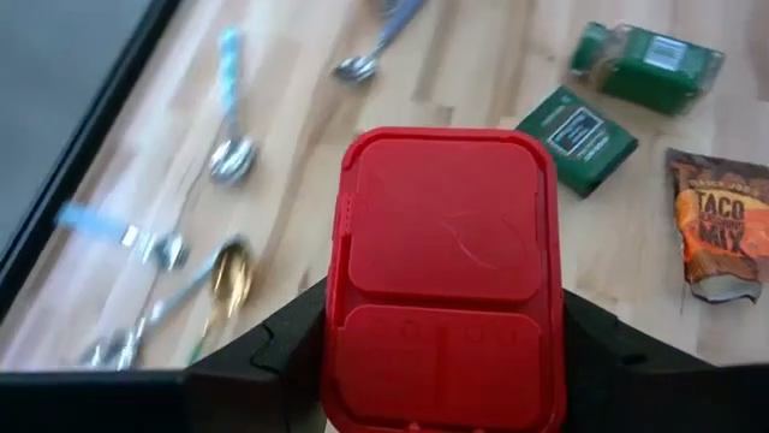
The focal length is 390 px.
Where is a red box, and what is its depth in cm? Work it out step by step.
Position in the image: (445, 355)
Endpoints: (330, 280), (559, 278)
Apparent size = √((559 - 330)² + (280 - 278)²) = 229 px
Actual size ≈ 4.5 cm
Depth = focal length · actual size / apparent size = 390 · 4.5 / 229 = 7.7 cm
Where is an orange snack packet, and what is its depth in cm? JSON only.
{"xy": [719, 185], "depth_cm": 30.9}
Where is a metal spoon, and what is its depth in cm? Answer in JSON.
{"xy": [356, 70], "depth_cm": 39.3}
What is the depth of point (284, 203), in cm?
36.8
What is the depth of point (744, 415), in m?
0.042
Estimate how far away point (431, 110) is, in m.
0.377
